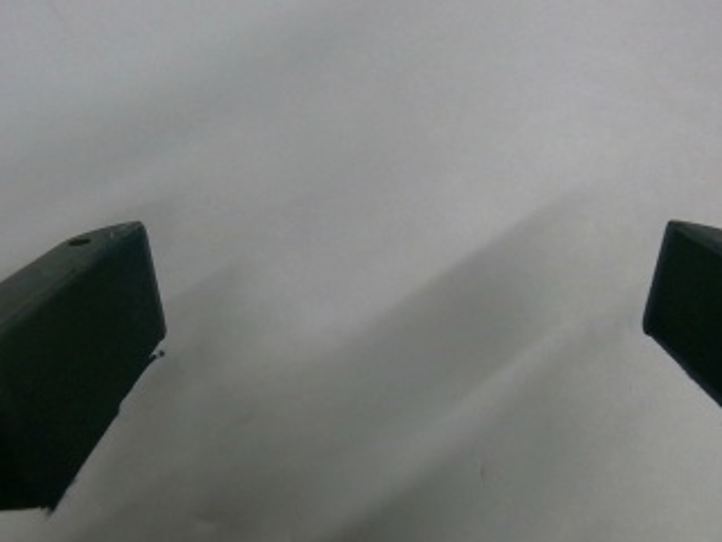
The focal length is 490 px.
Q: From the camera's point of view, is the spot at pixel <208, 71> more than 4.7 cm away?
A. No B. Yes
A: B. Yes
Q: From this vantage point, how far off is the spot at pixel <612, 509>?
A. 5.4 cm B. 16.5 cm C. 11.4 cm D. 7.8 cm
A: C. 11.4 cm
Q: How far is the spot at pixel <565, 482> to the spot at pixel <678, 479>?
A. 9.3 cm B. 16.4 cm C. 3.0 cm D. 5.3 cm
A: C. 3.0 cm
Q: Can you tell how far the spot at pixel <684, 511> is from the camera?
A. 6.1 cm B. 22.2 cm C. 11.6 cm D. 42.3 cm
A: C. 11.6 cm
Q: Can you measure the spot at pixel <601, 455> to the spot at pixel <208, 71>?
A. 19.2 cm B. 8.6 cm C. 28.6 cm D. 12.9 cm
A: D. 12.9 cm
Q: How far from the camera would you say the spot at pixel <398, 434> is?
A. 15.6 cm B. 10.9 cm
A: B. 10.9 cm
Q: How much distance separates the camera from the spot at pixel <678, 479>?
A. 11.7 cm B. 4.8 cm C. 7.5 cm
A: A. 11.7 cm
